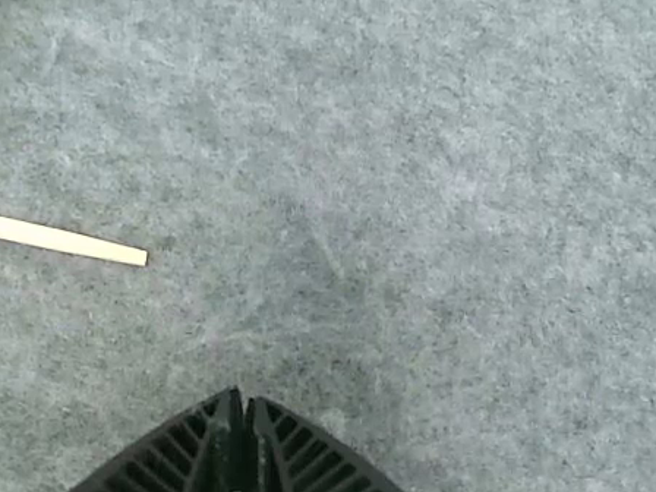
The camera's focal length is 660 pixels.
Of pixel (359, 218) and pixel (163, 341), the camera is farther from pixel (359, 218).
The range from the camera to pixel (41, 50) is 19.5 cm.
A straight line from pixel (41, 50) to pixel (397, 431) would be 15.4 cm long.
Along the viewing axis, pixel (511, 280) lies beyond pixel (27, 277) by 7.0 cm.
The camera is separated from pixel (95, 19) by 20.6 cm.
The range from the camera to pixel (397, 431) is 19.4 cm.
